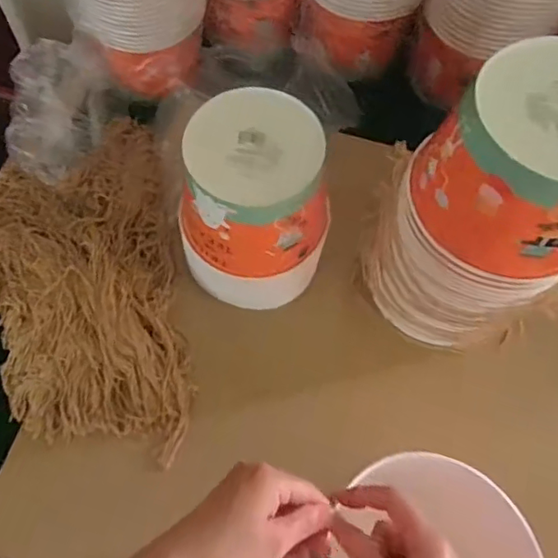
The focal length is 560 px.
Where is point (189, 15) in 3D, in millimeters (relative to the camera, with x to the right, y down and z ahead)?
(-112, -331, 655)

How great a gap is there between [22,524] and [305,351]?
34.1 centimetres

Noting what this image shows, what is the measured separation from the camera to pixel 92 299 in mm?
612

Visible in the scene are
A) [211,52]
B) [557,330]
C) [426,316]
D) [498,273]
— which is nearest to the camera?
[498,273]

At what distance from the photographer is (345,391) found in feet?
2.226

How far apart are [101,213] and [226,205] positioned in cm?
24.7

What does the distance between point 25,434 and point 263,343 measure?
0.903 feet

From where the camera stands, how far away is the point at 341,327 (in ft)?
2.241

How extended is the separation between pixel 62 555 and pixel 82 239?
0.316m

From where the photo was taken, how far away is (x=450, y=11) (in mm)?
663

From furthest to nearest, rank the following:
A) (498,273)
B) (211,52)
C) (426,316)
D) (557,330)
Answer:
1. (211,52)
2. (557,330)
3. (426,316)
4. (498,273)

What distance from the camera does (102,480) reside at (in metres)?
0.605

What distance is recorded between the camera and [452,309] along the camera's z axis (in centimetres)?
58.0

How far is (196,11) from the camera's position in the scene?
662mm

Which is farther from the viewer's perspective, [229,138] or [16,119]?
[16,119]

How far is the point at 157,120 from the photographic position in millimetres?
711

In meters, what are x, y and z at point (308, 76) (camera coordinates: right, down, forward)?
(0.044, -0.303, 0.812)

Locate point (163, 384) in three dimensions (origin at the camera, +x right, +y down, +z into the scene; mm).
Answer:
(-127, 110, 624)

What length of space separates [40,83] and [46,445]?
446 mm

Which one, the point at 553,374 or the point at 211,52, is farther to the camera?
the point at 211,52

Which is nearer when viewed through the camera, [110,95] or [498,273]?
[498,273]

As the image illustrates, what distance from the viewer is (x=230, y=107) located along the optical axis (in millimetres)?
508

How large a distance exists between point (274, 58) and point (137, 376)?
1.592ft
